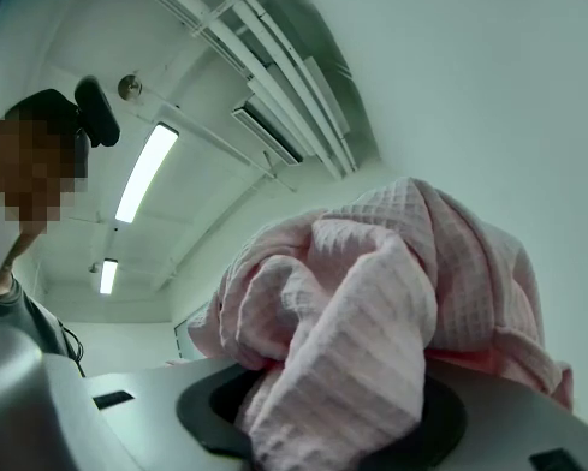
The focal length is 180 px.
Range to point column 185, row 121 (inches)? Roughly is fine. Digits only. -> 66
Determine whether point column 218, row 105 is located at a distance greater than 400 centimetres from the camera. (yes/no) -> No
